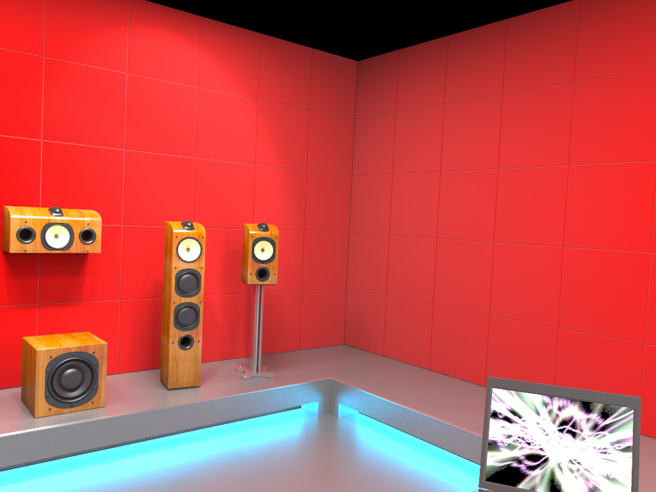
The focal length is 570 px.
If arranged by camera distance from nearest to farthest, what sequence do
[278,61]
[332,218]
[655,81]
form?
[655,81], [278,61], [332,218]

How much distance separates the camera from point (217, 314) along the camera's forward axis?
4.26 meters

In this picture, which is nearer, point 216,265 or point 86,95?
point 86,95

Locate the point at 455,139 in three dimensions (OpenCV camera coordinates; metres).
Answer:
(0.92, -0.78, 4.13)

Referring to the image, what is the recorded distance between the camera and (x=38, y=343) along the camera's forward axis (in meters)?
3.07

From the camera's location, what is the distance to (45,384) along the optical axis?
2.97 m

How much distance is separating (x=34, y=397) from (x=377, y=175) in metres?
2.99

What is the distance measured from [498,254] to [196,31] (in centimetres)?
262

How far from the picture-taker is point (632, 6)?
3.18 metres

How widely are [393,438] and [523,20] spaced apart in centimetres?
282

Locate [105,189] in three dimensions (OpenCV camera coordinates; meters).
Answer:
(-1.45, -0.36, 3.69)

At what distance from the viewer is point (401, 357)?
4.52 m

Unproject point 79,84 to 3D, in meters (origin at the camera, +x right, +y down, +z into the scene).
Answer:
(-1.55, -1.01, 3.55)

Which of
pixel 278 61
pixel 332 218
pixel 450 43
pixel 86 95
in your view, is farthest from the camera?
pixel 332 218

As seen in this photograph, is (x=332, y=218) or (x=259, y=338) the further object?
(x=332, y=218)

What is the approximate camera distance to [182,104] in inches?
157

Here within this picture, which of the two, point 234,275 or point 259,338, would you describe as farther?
point 234,275

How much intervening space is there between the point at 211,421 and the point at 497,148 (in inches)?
101

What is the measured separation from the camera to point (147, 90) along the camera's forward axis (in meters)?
3.82

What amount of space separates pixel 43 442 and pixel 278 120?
2776 mm

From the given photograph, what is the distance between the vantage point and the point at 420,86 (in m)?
4.39

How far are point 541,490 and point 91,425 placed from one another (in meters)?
2.41

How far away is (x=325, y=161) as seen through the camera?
15.8 ft
